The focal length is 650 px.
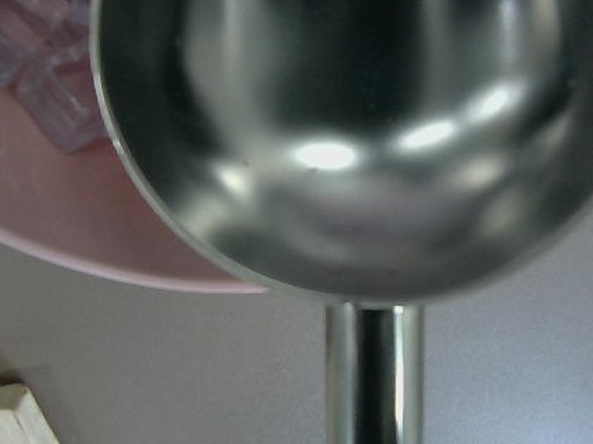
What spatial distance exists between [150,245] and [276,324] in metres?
0.132

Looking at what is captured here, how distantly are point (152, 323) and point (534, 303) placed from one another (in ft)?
0.531

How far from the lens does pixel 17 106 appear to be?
0.541ft

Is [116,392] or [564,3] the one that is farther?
[116,392]

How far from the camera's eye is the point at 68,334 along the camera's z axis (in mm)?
279

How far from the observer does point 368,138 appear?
0.126 metres

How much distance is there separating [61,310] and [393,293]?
0.664ft

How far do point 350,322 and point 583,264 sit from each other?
19.7 centimetres

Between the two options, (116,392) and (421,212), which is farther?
(116,392)

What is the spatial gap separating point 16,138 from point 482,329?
205 millimetres

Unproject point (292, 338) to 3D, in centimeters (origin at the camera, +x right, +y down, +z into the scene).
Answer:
(-0.2, 5.0, 28.3)

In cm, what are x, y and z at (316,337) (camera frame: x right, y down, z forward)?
(0.9, 5.0, 28.3)

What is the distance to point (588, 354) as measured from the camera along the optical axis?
29.3 centimetres

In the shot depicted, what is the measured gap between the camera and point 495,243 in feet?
0.393

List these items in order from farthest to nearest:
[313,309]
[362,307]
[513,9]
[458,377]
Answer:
[458,377], [313,309], [513,9], [362,307]

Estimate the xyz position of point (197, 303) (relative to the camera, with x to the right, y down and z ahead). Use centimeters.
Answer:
(-4.1, 3.4, 27.2)

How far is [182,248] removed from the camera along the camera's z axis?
157 mm

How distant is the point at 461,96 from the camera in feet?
0.412

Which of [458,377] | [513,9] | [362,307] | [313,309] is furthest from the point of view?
[458,377]

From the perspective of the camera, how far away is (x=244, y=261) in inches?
4.62

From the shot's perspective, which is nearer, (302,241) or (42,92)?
(302,241)

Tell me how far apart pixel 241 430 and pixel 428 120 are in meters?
0.225

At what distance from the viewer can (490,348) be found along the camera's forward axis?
0.289 meters
